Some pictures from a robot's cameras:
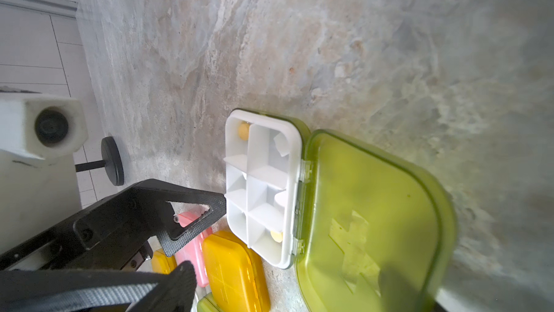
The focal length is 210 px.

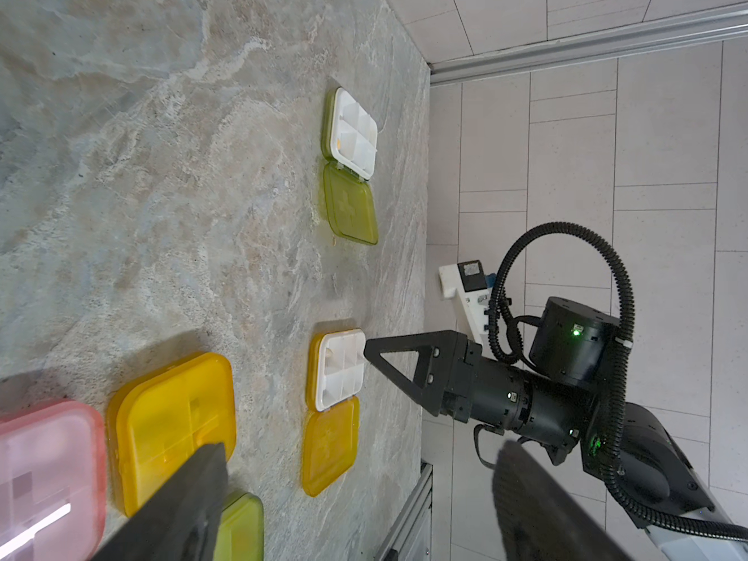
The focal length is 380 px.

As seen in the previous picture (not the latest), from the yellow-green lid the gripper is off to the left.
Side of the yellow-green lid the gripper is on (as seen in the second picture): right
